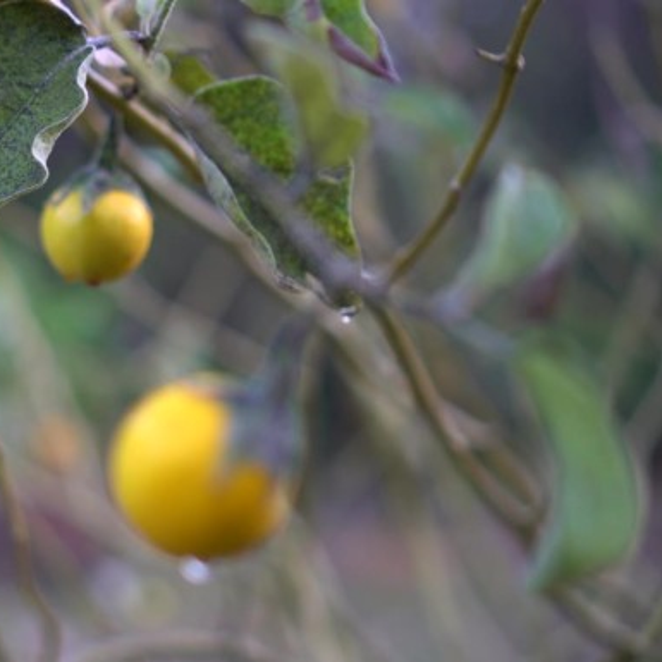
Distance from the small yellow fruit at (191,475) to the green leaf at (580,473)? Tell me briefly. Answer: Around 62 mm, point to point.
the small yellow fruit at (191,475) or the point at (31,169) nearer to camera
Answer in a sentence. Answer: The point at (31,169) is nearer the lens.
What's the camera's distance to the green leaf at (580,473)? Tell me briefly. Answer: About 290 mm from the camera.
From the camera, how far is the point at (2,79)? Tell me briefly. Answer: 205 mm.
